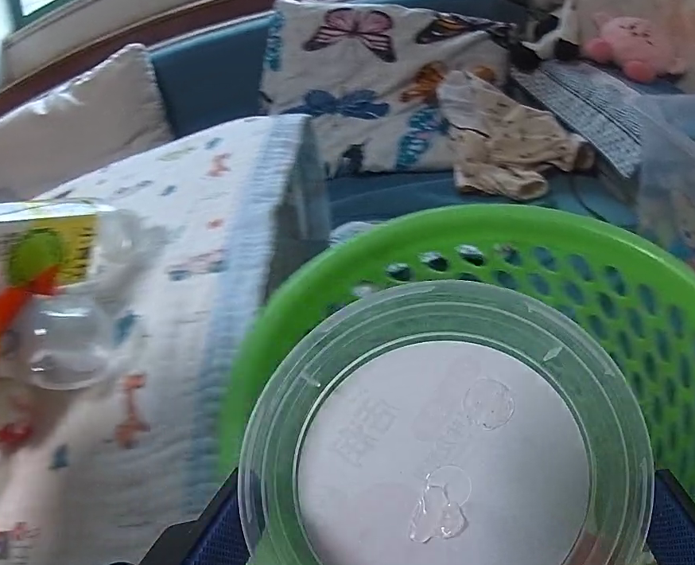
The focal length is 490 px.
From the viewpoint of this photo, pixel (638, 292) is 259 mm away.
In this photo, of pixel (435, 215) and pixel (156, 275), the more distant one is pixel (156, 275).
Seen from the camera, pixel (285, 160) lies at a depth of 452 mm.
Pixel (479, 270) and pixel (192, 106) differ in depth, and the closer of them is pixel (479, 270).
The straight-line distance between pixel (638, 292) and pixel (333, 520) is 245 mm.
